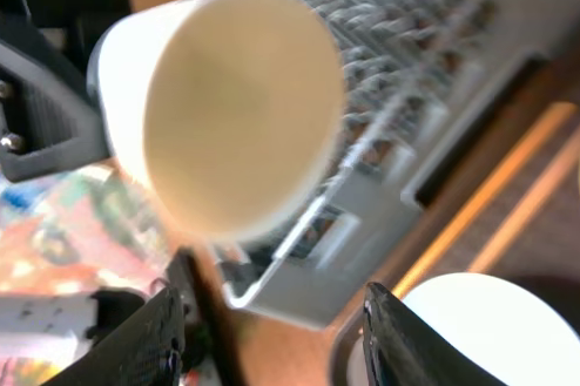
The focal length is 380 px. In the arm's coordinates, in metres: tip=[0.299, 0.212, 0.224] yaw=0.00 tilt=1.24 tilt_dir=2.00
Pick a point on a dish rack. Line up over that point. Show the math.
Dish rack: pixel (418, 102)
Going straight down, the gripper lands at: (557, 382)
Error right in the picture ≈ -0.007 m
Error up in the picture ≈ 0.181 m
Picture right, in the arm's axes = (cos(yaw), sin(yaw)) = (cos(0.00), sin(0.00)) = (1.000, 0.000)
Picture up, in the arm's axes = (-sin(yaw), cos(yaw)) = (0.000, 1.000)
Move = error right × picture right + error up × picture up = -0.007 × (1.000, 0.000) + 0.181 × (0.000, 1.000) = (-0.007, 0.181) m
Goal = tip + move = (0.299, 0.212) + (-0.007, 0.181) = (0.292, 0.393) m
Distance to move = √((-0.007)² + 0.181²) = 0.181 m
Lined up before the move (within 0.02 m)? 0.181 ≥ 0.02, so no
